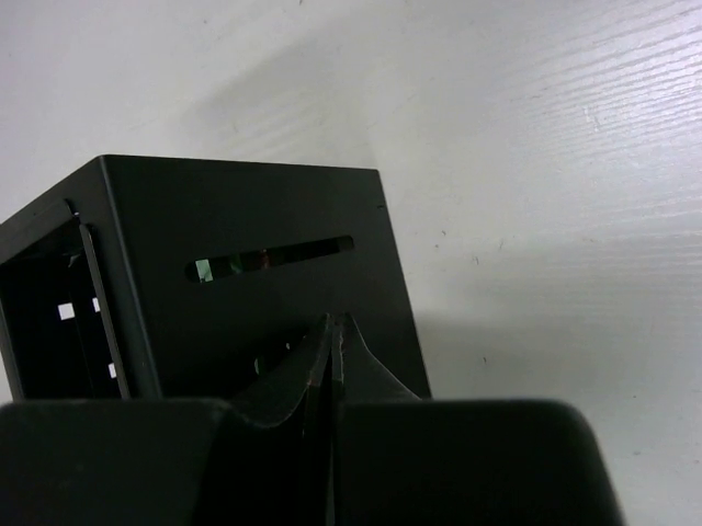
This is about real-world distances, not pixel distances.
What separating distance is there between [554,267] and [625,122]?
56 mm

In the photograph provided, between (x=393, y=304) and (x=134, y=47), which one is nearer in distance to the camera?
(x=393, y=304)

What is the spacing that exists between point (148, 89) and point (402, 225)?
0.215m

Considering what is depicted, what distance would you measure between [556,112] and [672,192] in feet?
0.155

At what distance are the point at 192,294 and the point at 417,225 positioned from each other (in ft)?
0.365

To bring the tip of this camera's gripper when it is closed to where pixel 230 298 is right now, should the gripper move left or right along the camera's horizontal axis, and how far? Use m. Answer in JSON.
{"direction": "left", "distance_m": 0.030}

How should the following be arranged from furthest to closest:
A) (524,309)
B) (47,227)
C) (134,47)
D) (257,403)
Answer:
(134,47) > (524,309) > (47,227) > (257,403)

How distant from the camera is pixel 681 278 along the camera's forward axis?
144 mm

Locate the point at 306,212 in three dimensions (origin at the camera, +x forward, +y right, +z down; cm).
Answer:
(15.8, -1.7, -2.0)

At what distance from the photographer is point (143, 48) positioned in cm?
29.3

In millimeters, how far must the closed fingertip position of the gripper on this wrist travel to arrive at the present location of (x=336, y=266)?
25

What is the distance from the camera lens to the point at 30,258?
15.2 centimetres

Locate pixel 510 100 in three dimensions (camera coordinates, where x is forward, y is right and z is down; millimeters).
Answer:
(165, 60, -64)

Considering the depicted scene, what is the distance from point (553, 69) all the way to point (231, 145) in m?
0.177

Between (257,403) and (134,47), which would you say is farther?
(134,47)

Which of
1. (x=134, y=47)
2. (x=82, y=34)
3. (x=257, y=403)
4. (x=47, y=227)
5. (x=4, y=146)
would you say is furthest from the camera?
(x=4, y=146)

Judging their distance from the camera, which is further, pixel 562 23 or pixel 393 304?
pixel 393 304

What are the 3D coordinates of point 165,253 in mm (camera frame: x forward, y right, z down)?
(111, -48, -3)

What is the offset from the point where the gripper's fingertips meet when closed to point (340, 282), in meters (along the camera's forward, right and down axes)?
(0.016, 0.000, -0.013)

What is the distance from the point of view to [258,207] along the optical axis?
0.140 meters

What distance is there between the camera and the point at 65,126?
1.222 feet

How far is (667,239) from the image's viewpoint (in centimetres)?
14.4

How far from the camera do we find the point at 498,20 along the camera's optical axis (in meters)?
0.163

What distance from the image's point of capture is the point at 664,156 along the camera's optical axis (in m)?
0.141

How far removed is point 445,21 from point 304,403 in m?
0.165

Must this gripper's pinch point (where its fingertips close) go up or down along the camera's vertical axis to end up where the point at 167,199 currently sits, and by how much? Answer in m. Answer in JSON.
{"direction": "up", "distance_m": 0.037}

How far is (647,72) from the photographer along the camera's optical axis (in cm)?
14.0
